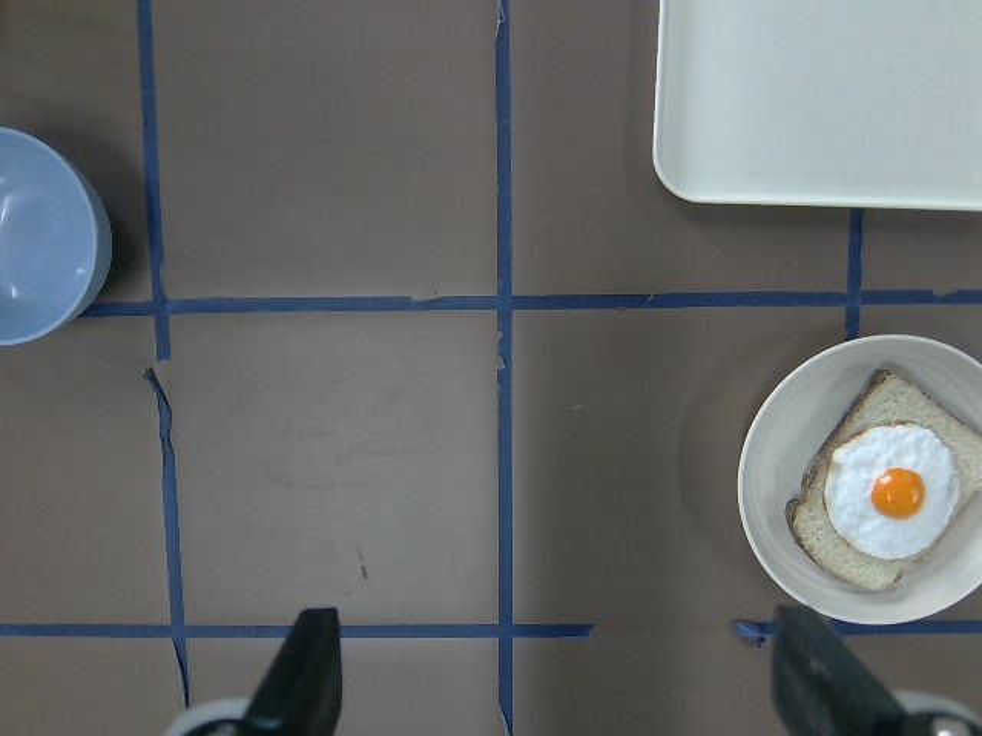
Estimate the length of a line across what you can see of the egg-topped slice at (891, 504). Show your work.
Actual size ≈ 9.1 cm
Opposite edges: (891, 427), (891, 558)
Size in the image = 558 - 427 = 131 px
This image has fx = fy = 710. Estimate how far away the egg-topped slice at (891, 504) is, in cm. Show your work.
Distance = focal length · actual size / size in the image = 710 · 9.1 / 131 = 49.3 cm
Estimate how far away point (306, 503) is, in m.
0.51
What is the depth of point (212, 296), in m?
0.50
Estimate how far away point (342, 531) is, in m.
0.51
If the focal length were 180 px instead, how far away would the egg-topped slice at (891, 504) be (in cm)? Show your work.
Distance = focal length · actual size / size in the image = 180 · 9.1 / 131 = 12.5 cm
